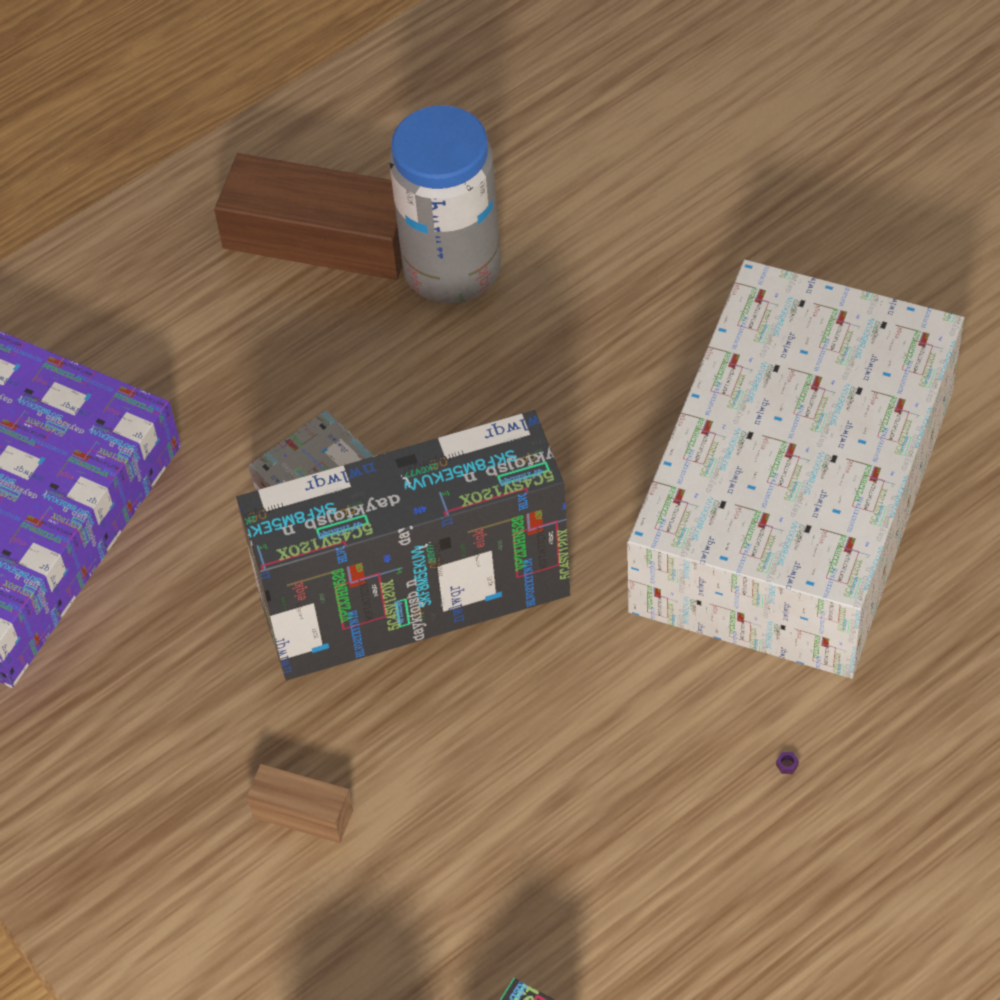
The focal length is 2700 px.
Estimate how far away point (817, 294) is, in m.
1.867
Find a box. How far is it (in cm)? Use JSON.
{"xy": [409, 544], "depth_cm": 173.4}
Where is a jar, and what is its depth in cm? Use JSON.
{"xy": [445, 204], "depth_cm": 189.0}
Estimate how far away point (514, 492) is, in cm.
172.9
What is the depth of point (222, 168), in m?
2.075
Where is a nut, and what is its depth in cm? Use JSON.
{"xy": [787, 757], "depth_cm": 177.0}
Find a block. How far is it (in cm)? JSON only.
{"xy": [310, 216], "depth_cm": 198.1}
